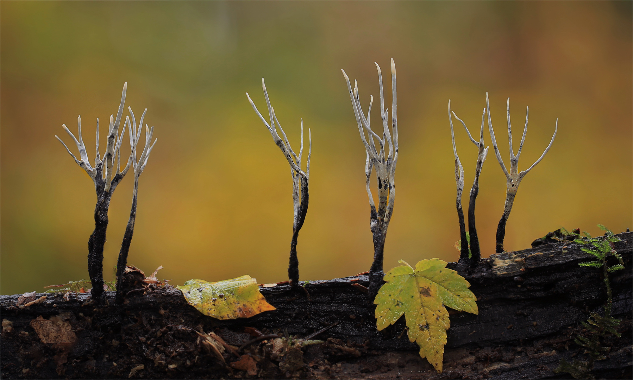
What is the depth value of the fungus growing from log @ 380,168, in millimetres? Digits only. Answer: 94
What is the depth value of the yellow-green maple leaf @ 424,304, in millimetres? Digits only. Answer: 89
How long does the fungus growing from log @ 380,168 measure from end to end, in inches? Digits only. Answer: 2.2
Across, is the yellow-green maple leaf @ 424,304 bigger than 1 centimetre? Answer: Yes.
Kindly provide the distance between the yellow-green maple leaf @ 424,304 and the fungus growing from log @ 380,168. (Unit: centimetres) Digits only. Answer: 3.3
